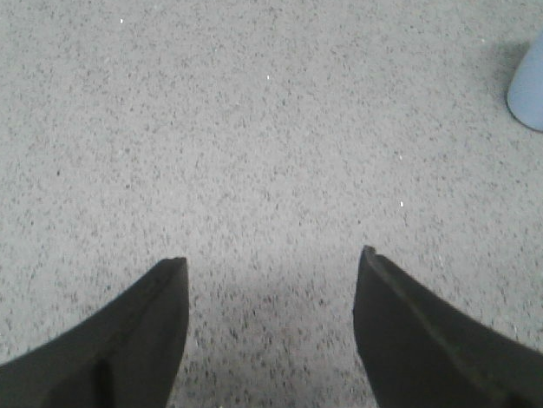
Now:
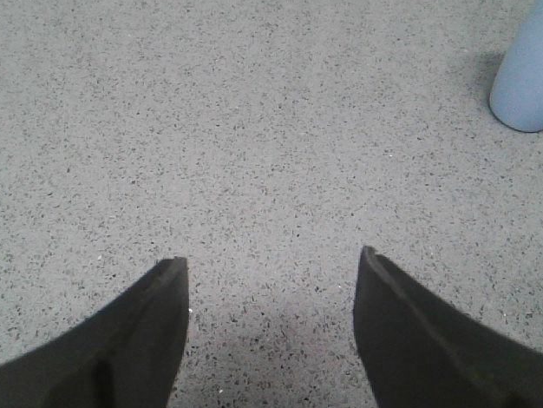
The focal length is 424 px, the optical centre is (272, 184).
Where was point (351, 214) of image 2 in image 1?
[358, 222]
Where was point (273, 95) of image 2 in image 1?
[276, 90]
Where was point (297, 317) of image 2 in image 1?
[300, 334]
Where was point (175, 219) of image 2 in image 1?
[172, 226]
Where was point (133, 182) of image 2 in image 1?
[127, 186]
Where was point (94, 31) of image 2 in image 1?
[83, 16]
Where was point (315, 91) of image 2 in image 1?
[321, 85]
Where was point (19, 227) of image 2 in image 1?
[7, 236]
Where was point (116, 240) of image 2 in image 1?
[110, 250]
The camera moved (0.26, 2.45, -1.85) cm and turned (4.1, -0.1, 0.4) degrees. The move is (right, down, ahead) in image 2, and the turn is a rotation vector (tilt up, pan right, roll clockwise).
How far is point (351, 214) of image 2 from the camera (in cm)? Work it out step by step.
In image 1: (358, 222)
Lens distortion: small
Corrected for the turn = (358, 222) rotated by (-4.1, 0.1, -0.4) degrees = (360, 252)
Disparity in y = 252 - 214 = 38 px
Pixels from centre = 252 - 184 = 68 px
Depth = (focal length * move down - pixels from centre * move ahead) / disparity = (424 * 2.45 - 68 * (-1.85)) / 38 = (1038.8 - (-125.8)) / 38 = 1164.6 / 38 = 30.6 cm
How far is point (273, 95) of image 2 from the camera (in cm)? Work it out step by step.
In image 1: (276, 90)
Lens distortion: small
Corrected for the turn = (276, 90) rotated by (-4.1, 0.1, -0.4) degrees = (276, 121)
Disparity in y = 121 - 95 = 26 px
Pixels from centre = 121 - 184 = -63 px
Depth = (focal length * move down - pixels from centre * move ahead) / disparity = (424 * 2.45 - (-63) * (-1.85)) / 26 = (1038.8 - 116.55) / 26 = 922.25 / 26 = 35.5 cm
